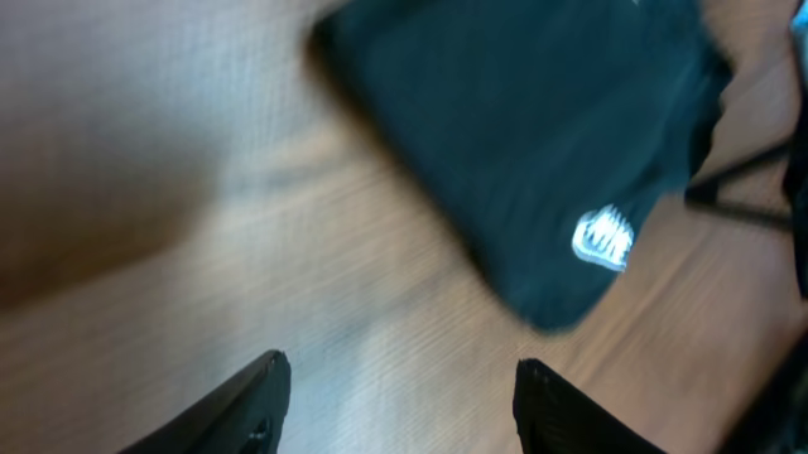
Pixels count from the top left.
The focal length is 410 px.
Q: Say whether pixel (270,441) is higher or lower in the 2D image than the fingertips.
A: lower
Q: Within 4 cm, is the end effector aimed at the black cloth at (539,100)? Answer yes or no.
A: no
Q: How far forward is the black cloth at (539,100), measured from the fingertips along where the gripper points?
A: 12.1 cm
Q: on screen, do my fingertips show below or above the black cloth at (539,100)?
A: below
